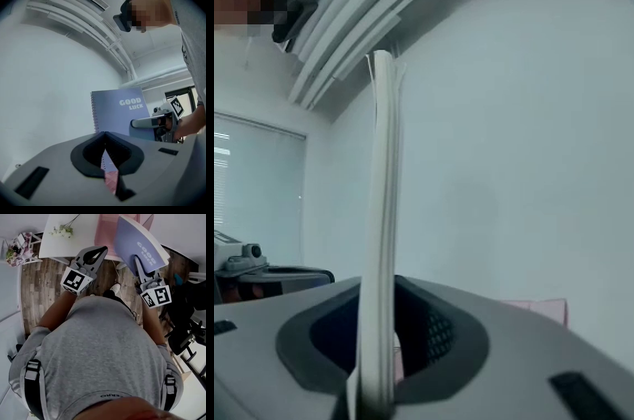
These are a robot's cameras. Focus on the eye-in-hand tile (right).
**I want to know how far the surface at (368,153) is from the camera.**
Approximately 109.0 centimetres.

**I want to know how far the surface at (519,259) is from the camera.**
Approximately 60.0 centimetres.

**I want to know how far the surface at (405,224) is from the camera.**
Approximately 87.9 centimetres.

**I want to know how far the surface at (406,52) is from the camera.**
Approximately 90.4 centimetres.

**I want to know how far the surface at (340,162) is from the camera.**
Approximately 127.8 centimetres.

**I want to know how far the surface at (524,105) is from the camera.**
Approximately 57.0 centimetres.

